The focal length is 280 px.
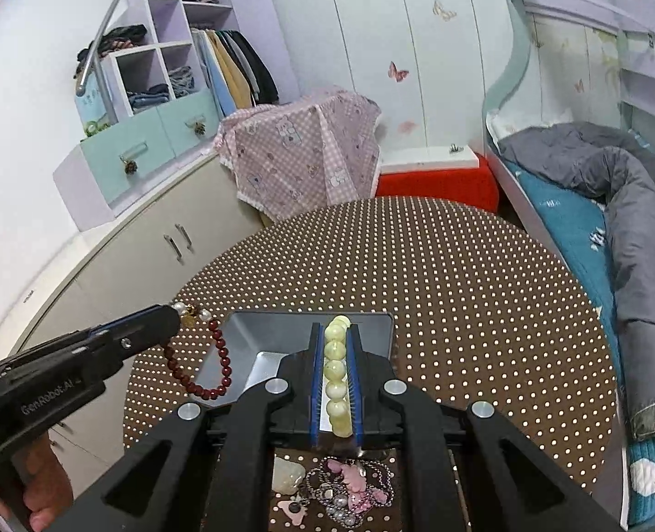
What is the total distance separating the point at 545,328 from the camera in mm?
208

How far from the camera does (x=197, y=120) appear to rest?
3.338ft

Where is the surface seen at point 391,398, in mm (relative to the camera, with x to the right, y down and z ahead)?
(18, 37, 71)

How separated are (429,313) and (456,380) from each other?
0.262ft

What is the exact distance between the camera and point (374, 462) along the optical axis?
170 mm

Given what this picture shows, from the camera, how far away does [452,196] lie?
137.0cm

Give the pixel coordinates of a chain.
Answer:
[352,486]

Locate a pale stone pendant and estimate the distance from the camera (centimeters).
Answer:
(288, 477), 16.7 centimeters

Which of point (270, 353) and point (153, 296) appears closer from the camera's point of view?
point (270, 353)

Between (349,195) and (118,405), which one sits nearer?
(118,405)

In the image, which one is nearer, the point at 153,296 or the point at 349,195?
the point at 153,296

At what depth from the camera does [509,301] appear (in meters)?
0.247

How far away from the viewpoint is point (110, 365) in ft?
0.325

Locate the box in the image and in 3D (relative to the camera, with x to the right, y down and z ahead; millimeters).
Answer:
[260, 339], at (-64, 70, 260)

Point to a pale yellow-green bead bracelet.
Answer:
[336, 371]

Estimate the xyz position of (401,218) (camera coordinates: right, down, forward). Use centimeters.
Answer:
(10.9, -7.0, 40.8)

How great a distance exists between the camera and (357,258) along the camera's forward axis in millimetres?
364

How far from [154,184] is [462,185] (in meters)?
1.410

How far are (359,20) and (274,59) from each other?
542 millimetres

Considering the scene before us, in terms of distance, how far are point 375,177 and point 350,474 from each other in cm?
140.4

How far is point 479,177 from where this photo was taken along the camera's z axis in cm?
125.7
